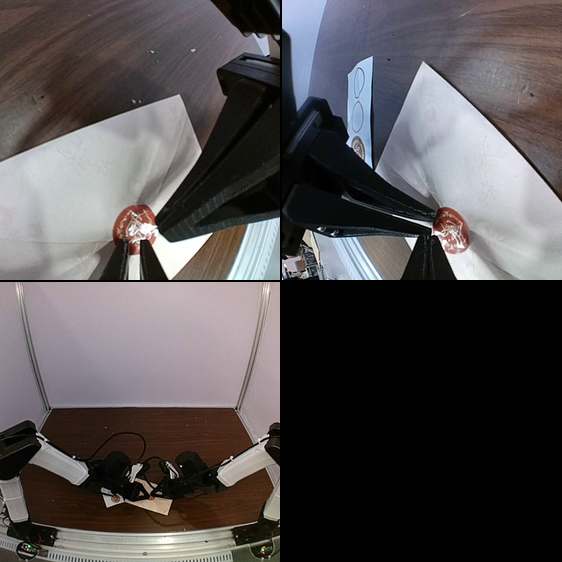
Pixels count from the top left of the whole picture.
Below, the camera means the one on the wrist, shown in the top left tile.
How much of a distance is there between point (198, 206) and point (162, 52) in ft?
0.397

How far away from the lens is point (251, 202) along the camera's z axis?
8.4cm

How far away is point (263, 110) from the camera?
0.074m

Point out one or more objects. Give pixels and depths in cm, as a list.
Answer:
- round red seal sticker (136,223): 10.0 cm

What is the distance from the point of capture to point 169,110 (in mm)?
134

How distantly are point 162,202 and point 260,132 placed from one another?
7.3 centimetres

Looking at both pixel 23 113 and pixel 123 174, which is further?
pixel 123 174

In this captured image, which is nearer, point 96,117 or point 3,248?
point 3,248

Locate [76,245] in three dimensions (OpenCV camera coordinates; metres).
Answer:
(-0.030, 0.049, 0.080)

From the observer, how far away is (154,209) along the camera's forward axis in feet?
0.363

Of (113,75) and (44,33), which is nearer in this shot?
(44,33)

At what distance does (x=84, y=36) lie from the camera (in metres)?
0.104

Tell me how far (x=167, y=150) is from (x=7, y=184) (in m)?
0.094

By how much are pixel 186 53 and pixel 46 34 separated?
0.123 m

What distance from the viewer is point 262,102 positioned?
2.84 inches

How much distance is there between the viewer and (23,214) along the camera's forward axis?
6.9cm

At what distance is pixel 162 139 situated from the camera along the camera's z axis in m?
0.125

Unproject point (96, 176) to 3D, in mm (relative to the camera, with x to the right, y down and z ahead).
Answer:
(-21, 18, 93)
